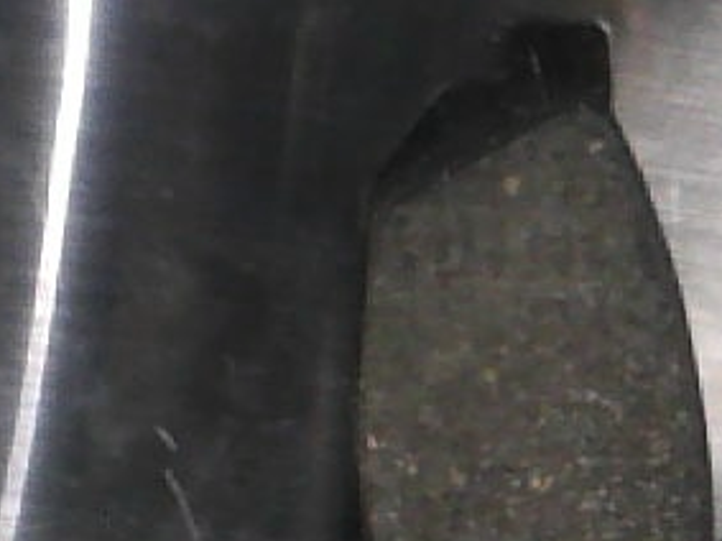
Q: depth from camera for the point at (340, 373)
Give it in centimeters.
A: 13.4
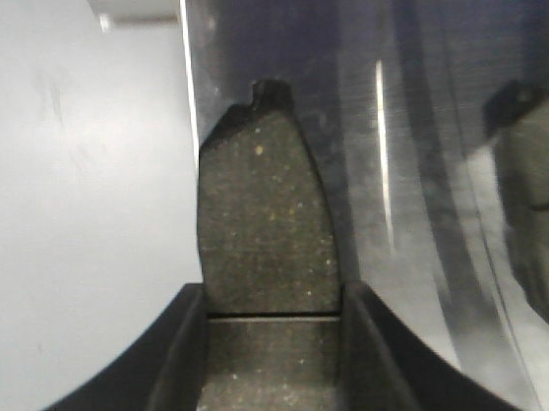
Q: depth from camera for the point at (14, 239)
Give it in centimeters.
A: 107.0
